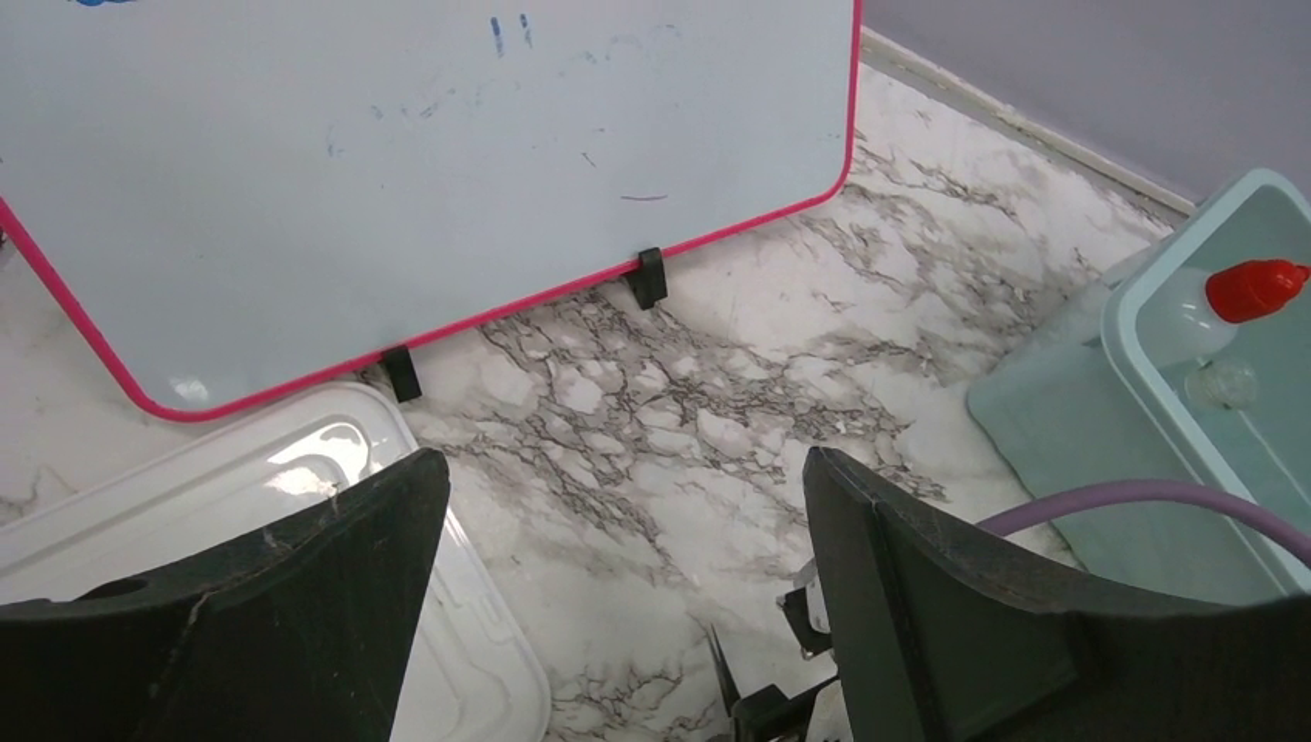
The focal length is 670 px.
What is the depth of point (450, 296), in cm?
34.7
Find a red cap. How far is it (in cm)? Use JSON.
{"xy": [1254, 286], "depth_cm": 38.7}
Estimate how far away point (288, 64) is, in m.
0.266
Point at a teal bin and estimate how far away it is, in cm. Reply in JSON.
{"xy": [1090, 418], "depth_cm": 38.1}
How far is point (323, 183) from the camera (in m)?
0.293
